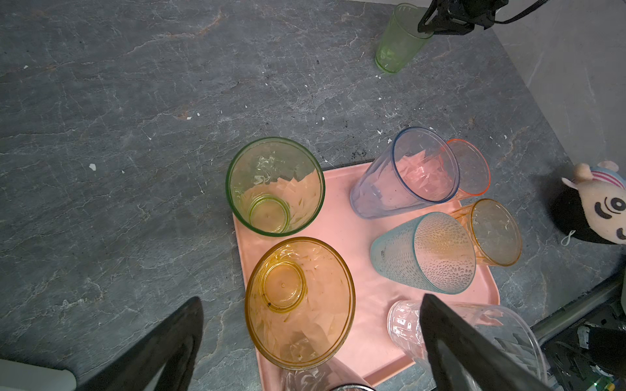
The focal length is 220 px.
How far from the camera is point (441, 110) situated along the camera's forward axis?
48.0 cm

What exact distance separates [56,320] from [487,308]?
1.418 ft

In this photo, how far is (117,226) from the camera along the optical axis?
0.27 m

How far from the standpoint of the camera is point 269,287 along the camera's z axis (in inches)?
11.13

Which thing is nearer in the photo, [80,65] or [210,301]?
[210,301]

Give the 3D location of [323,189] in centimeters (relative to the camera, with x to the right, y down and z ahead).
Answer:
(0.9, 0.4, 19.4)

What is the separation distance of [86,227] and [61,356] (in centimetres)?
12.2

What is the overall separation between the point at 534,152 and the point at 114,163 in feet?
2.69

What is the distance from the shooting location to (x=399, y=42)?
0.41m

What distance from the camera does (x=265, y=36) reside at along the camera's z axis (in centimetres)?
42.0

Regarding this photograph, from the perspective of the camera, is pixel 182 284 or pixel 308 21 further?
pixel 308 21

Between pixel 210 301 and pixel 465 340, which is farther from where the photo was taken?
pixel 210 301

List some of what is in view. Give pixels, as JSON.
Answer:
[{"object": "tall amber glass", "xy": [298, 325]}]

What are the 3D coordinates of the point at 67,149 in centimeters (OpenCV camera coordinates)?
(-31.5, -4.2, 28.0)

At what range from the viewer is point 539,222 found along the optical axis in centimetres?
44.9

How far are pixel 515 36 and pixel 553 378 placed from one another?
0.79 m

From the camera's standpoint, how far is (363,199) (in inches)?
11.95

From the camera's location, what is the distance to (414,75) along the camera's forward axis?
0.49m
